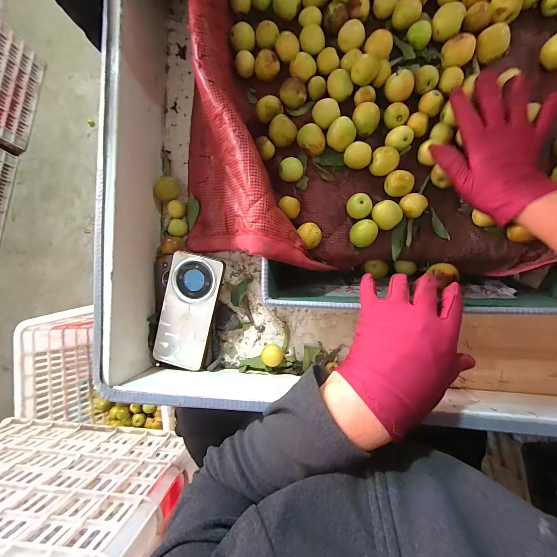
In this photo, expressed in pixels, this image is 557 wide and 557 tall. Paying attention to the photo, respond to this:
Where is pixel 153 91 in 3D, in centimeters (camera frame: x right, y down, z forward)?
(-18.8, -28.2, 39.1)

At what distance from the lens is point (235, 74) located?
375 millimetres

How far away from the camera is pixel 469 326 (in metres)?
0.36

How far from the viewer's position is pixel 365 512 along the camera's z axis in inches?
7.73

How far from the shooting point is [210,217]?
0.40m

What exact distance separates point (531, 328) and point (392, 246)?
0.21 metres

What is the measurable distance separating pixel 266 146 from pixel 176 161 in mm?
155

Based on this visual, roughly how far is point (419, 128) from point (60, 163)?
1895mm

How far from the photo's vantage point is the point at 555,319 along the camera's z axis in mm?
353

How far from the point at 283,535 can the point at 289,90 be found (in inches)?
18.56

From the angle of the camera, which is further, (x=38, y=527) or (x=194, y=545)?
(x=38, y=527)

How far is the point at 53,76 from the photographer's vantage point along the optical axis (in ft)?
4.73

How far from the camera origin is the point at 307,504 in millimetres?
201

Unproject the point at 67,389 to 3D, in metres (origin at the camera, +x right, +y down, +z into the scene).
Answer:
(-0.562, 0.294, 0.690)

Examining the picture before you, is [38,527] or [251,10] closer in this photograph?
[38,527]

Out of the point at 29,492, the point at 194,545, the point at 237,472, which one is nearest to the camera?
the point at 194,545

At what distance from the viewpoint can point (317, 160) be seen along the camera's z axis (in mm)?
379

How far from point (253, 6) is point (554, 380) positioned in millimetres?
648

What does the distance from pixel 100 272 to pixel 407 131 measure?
1.418 ft

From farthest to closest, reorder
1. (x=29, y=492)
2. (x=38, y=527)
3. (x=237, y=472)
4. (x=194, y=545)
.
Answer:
(x=29, y=492) > (x=38, y=527) > (x=237, y=472) > (x=194, y=545)

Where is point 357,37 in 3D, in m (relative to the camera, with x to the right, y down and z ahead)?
(0.105, -0.322, 0.347)

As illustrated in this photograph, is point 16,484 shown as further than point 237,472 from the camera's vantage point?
Yes

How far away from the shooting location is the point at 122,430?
0.52 meters
